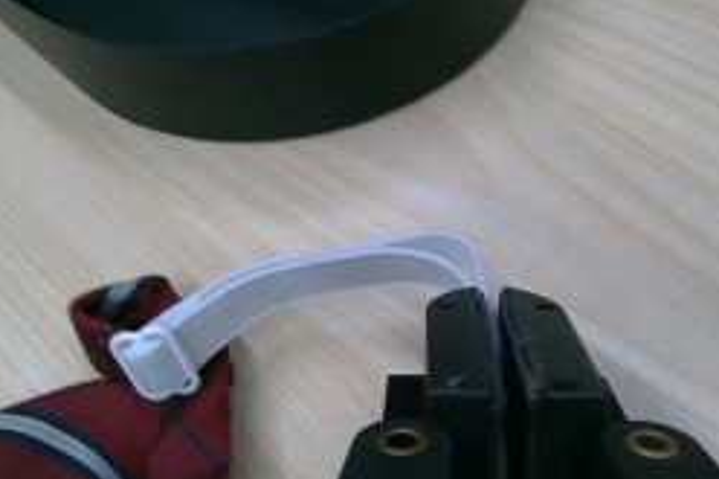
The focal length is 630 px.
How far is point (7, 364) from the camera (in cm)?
13.5
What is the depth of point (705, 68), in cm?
16.0
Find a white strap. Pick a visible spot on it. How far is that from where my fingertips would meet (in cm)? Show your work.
Where the fingertips would meet: pixel (474, 341), depth: about 11.2 cm
White strap: pixel (163, 352), depth: about 11.2 cm
Forward = object depth - fingertip depth = 11.2 - 11.2 = 0.0 cm
Right of the fingertips: about -5.5 cm
Down from the fingertips: about 0.2 cm
Distance = sqrt(forward^2 + right^2 + down^2) = sqrt(0.0^2 + (-5.5)^2 + 0.2^2) = 5.5 cm
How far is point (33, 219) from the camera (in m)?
0.152
